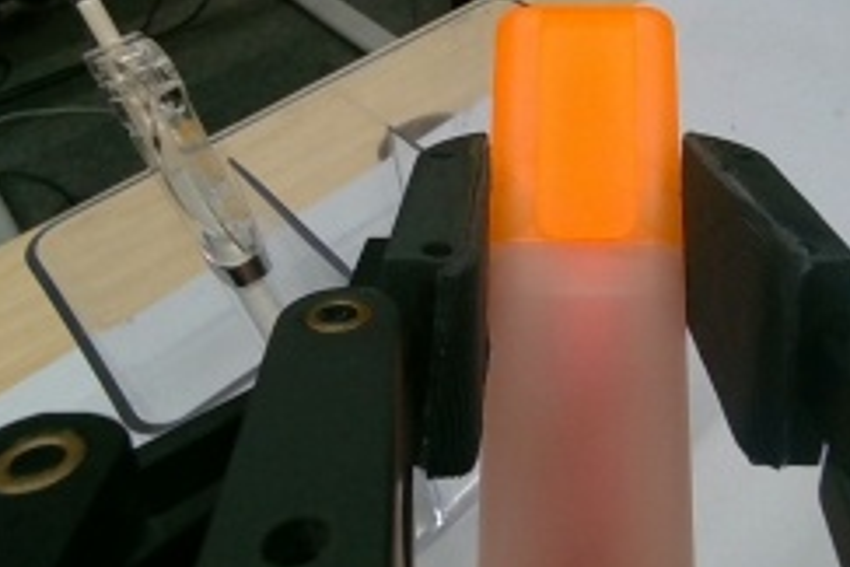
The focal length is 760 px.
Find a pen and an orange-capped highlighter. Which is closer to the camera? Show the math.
Pen: pixel (131, 68), depth ≈ 14.6 cm
Orange-capped highlighter: pixel (585, 463), depth ≈ 7.8 cm
Comparison: 7.8 < 14.6
Answer: orange-capped highlighter
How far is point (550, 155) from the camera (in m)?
0.089
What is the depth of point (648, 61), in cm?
9.3
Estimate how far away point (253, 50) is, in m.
1.593
